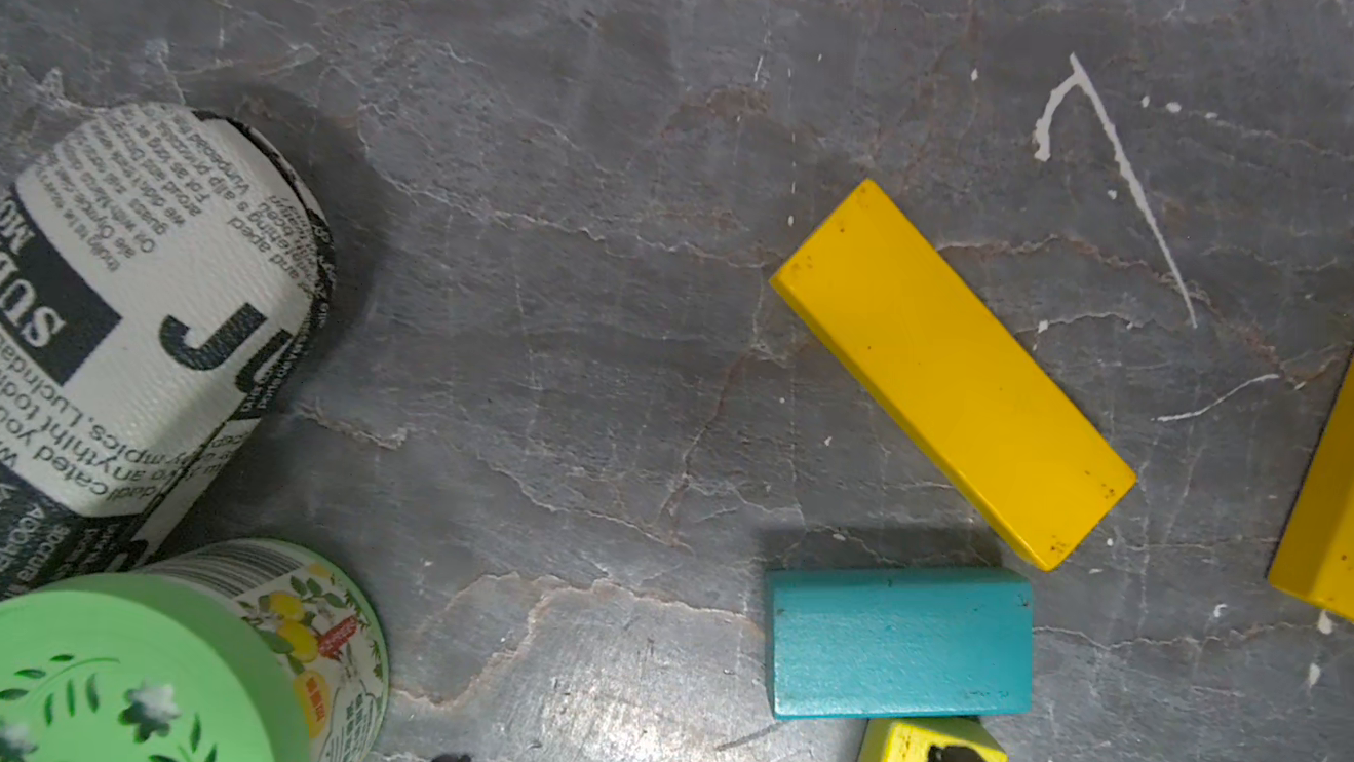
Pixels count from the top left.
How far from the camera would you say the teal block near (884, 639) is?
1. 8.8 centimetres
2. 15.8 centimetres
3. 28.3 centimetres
2
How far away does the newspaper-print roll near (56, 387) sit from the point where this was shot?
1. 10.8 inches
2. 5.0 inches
2
